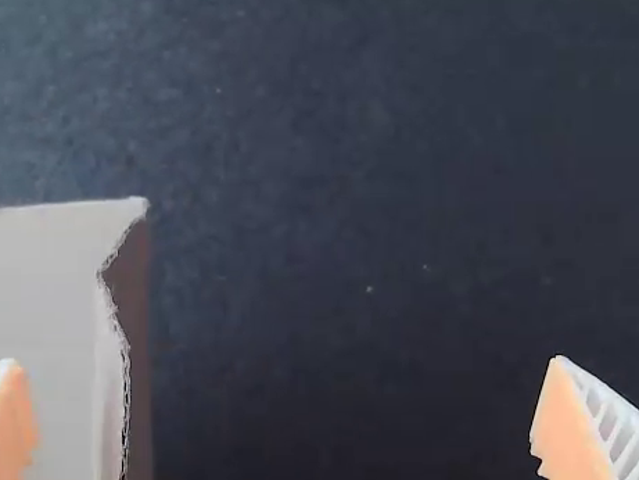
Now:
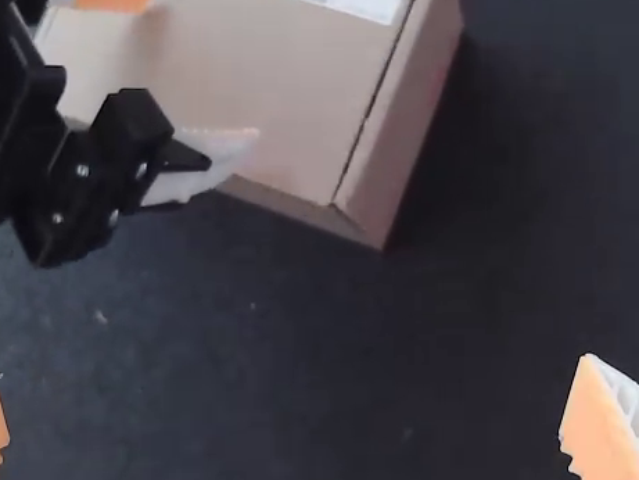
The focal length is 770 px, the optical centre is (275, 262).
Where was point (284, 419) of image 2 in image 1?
out of view
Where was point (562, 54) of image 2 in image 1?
out of view
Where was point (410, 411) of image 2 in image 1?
out of view
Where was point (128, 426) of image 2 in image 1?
out of view
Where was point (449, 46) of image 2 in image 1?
out of view
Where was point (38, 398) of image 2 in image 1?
out of view
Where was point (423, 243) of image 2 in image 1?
out of view
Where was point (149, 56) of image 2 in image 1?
out of view
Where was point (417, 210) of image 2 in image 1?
out of view
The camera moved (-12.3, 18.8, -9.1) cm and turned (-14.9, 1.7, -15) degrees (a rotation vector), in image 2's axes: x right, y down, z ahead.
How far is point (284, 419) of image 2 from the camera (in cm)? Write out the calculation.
Same point in image 1: out of view, so can't triangulate
Depth ≈ 36.8 cm
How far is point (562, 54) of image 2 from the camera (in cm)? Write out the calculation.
Same point in image 1: out of view, so can't triangulate
Depth ≈ 35.6 cm
